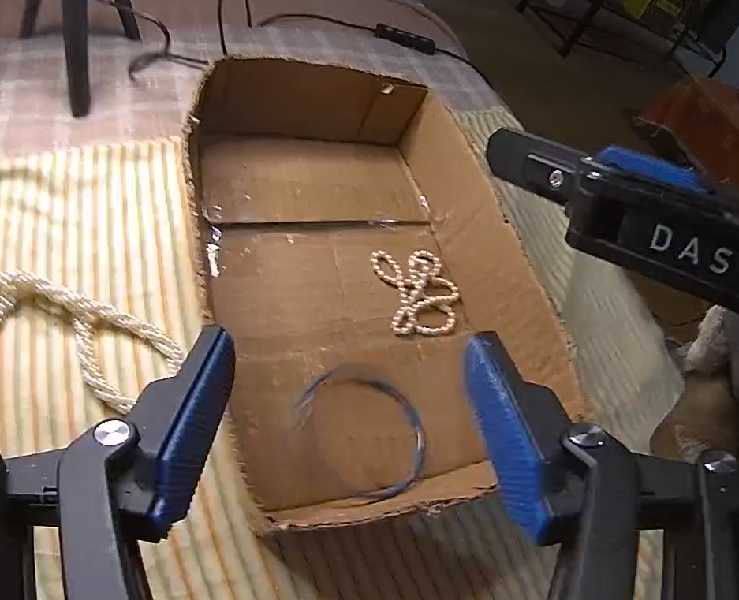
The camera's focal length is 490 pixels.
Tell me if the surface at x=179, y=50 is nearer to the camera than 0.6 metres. yes
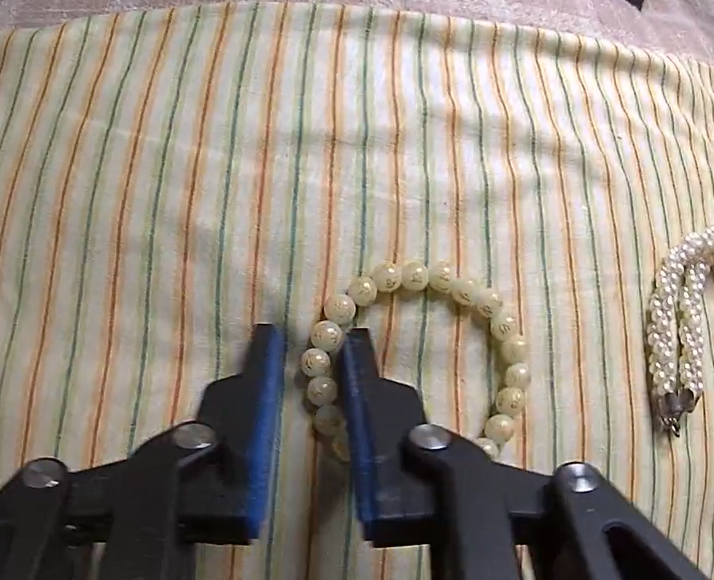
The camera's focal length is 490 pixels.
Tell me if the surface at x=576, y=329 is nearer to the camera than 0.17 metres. yes
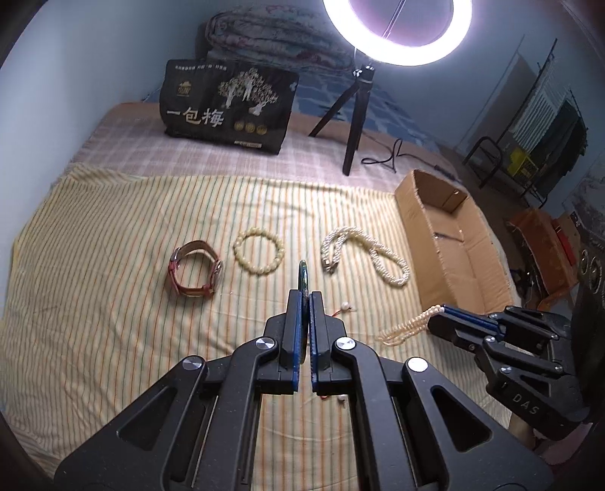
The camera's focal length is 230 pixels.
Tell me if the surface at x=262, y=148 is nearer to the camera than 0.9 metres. yes
